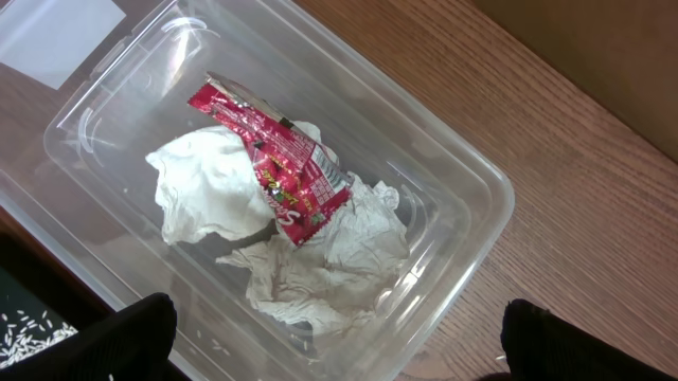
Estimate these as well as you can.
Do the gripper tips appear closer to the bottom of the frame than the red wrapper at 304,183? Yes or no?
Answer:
Yes
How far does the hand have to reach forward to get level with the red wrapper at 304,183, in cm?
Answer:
15.4
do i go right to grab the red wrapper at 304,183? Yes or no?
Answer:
No
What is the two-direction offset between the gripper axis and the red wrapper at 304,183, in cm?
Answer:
left 2.5, then down 3.2
